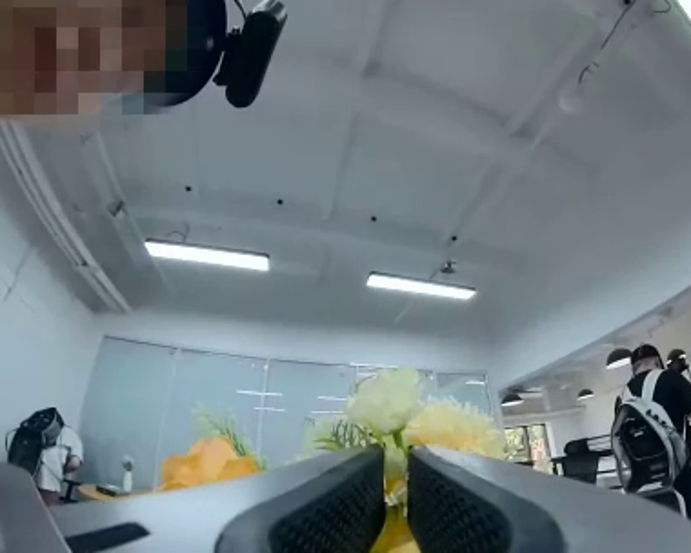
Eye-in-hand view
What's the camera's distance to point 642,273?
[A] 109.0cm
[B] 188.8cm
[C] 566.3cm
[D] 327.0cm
B
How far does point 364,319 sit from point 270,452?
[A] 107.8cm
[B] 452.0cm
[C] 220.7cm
C
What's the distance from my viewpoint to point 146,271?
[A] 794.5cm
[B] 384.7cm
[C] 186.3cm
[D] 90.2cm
B
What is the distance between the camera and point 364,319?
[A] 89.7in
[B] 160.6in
B
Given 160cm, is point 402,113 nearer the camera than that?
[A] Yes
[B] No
B
